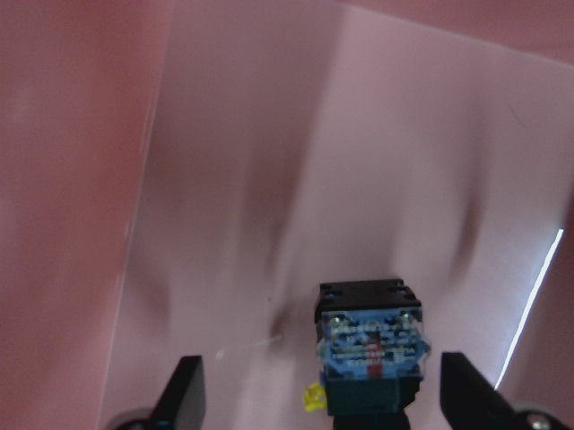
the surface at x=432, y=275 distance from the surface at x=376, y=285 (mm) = 23
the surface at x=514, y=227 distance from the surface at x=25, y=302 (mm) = 162
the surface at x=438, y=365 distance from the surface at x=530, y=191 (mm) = 76
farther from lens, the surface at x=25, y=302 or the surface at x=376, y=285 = surface at x=376, y=285
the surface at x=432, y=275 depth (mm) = 160
